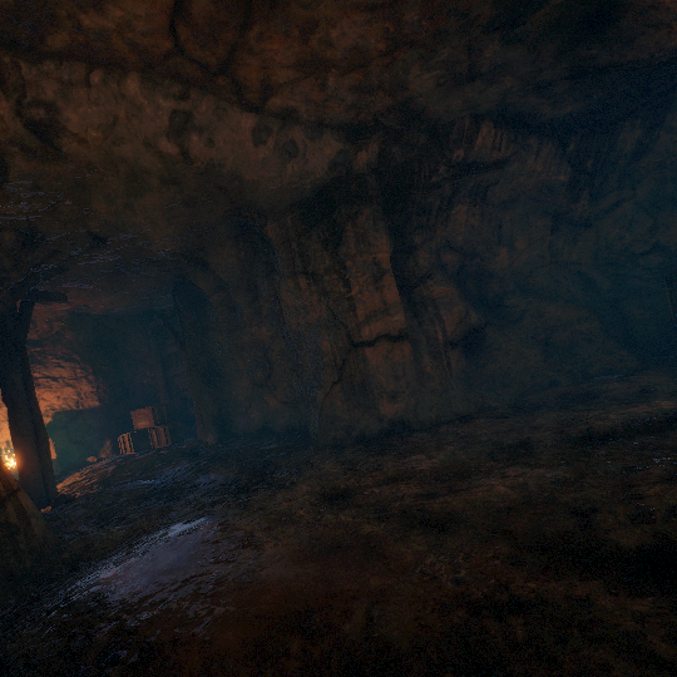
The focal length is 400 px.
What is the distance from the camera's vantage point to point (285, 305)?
8.33 metres

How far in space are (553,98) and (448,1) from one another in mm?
3575

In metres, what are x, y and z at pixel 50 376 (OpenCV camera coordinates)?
(-8.55, 1.15, 11.65)

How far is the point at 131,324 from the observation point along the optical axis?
13527 mm

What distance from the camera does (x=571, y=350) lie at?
853cm

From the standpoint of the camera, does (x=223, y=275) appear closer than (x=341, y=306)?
No

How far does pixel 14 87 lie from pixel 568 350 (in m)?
9.63

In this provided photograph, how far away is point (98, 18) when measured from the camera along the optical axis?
3973 millimetres

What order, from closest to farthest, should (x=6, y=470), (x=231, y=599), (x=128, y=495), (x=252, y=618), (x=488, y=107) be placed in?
(x=252, y=618), (x=231, y=599), (x=6, y=470), (x=128, y=495), (x=488, y=107)

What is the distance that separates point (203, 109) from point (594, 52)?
5.60 metres

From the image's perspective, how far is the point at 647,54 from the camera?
596 centimetres

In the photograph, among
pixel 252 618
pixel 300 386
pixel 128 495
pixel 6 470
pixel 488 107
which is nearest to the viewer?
pixel 252 618

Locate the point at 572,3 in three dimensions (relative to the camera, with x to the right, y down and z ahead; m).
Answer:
(2.87, -4.11, 5.23)

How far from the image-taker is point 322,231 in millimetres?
7351

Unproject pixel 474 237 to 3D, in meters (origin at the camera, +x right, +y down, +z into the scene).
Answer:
(3.03, -2.23, 9.19)

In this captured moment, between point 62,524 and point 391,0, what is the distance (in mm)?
7919

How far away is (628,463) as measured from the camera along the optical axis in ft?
11.7

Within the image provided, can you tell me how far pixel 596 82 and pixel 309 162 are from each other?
5012 millimetres

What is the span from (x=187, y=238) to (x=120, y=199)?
1983mm

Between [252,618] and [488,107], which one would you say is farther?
[488,107]

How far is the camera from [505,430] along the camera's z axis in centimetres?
555

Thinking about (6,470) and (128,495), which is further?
(128,495)

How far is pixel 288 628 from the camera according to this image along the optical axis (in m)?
2.12
